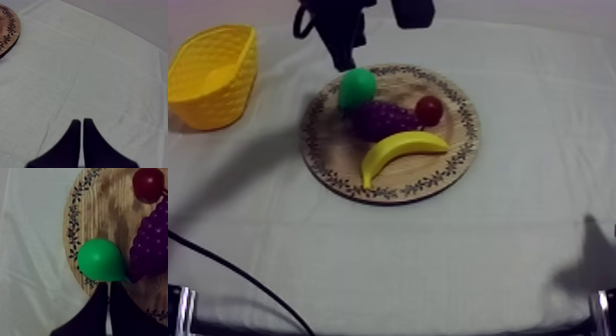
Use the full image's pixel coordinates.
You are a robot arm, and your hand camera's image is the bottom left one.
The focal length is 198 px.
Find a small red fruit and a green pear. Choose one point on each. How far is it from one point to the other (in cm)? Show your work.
Small red fruit: at (148, 184), depth ≈ 27.2 cm
Green pear: at (101, 260), depth ≈ 29.4 cm
Gap in the image plane ≈ 12.9 cm
Depth gap = 29.4 − 27.2 = 2.2 cm
Total distance = √(gap in the image plane² + depth gap²) = √(12.9² + 2.2²) = 13.1 cm
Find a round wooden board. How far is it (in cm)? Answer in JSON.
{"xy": [101, 205], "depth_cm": 34.7}
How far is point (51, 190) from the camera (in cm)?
39.3
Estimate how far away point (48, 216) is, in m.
0.401
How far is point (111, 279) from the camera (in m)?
0.307
